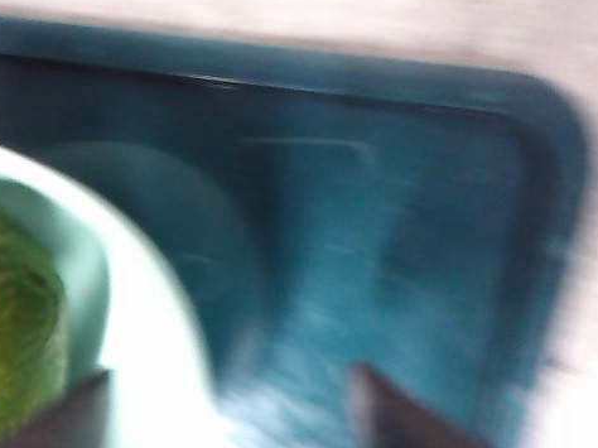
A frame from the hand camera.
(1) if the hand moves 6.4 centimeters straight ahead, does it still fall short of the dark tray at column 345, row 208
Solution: no
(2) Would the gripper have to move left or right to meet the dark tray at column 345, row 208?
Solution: Easy: right.
